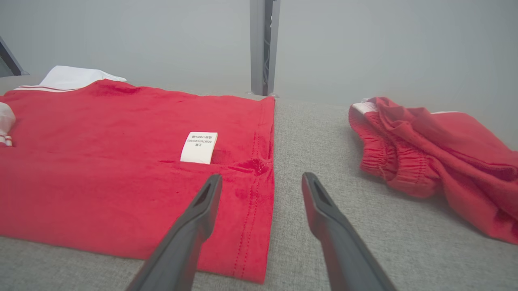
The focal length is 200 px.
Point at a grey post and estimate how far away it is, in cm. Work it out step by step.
Position in the image: (259, 45)
Edges: (250, 48), (277, 48)
Size in pixels = 277 − 250 = 27 px
True size ≈ 7.1 cm
Distance = focal length × true size / size in pixels = 200 × 7.1 / 27 = 52.6 cm
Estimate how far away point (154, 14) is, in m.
0.530
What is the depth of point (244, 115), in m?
0.257
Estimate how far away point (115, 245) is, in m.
0.124
